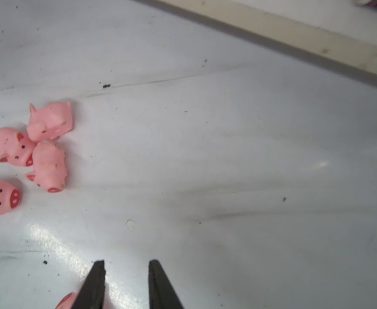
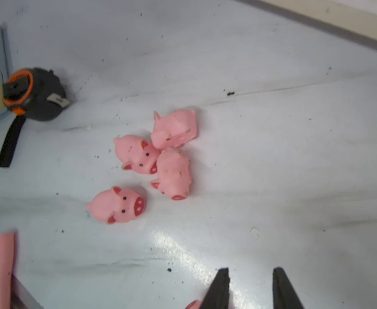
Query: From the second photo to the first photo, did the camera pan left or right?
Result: right
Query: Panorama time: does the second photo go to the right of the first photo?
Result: no
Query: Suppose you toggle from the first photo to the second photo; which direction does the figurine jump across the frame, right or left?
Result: right
